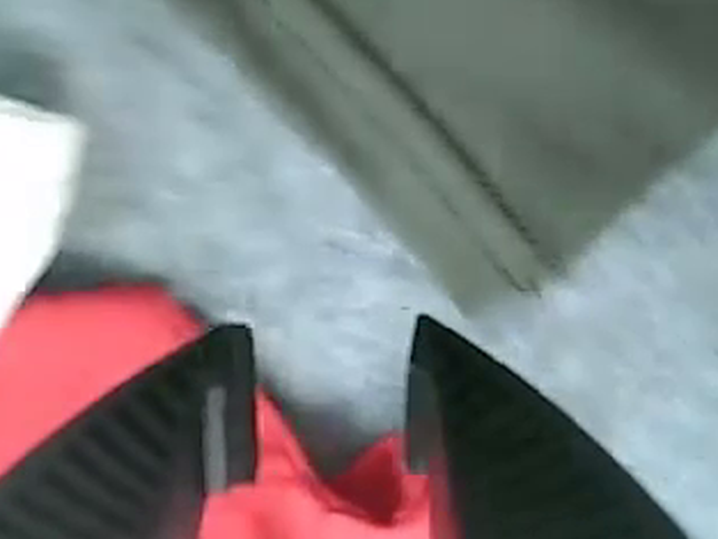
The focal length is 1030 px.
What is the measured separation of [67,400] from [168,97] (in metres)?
0.063

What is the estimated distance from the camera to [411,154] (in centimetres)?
19.6

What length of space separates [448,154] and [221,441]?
9.1 cm

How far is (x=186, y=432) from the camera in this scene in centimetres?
11.4

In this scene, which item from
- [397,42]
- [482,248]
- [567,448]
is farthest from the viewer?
[482,248]

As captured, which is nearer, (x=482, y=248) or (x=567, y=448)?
(x=567, y=448)

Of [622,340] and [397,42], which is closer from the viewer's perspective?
[397,42]

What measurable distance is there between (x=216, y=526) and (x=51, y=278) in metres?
0.059

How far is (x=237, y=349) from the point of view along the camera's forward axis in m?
0.129

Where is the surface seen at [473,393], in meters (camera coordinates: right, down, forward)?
(0.013, 0.014, 0.120)

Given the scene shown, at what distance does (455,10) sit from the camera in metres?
0.183

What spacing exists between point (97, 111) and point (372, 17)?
5.4 centimetres

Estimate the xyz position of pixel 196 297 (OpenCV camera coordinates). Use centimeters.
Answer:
(-3.3, 0.6, 21.0)

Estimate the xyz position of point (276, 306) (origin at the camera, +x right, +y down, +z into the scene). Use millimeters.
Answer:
(-17, 7, 211)

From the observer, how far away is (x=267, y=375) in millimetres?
219

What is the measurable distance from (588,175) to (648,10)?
33 mm

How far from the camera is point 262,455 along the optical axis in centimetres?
21.2

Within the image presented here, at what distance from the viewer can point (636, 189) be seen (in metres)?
0.201

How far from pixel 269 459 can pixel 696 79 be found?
0.110 m

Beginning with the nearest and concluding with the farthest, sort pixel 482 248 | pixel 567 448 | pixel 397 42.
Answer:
pixel 567 448
pixel 397 42
pixel 482 248

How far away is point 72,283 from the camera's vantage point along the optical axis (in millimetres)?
207

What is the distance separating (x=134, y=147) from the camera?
0.194 metres
